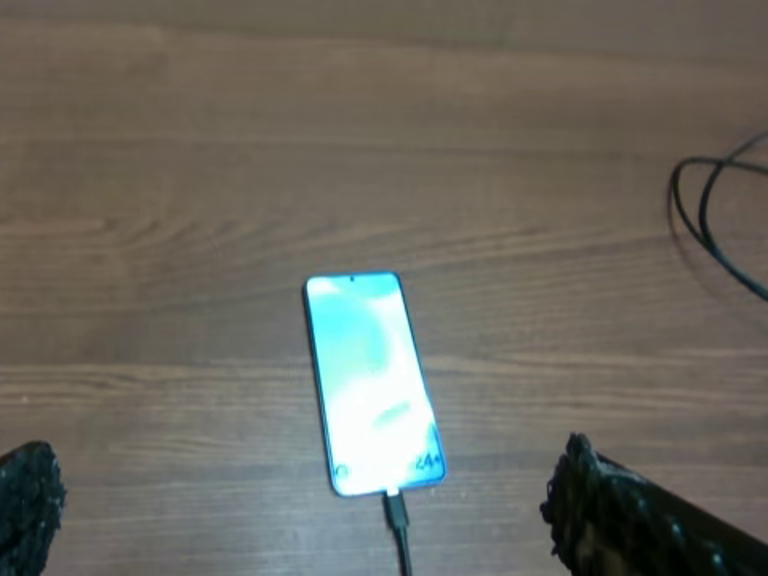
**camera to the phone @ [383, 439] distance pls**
34.0 cm

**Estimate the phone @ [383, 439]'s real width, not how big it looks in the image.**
7.4 cm

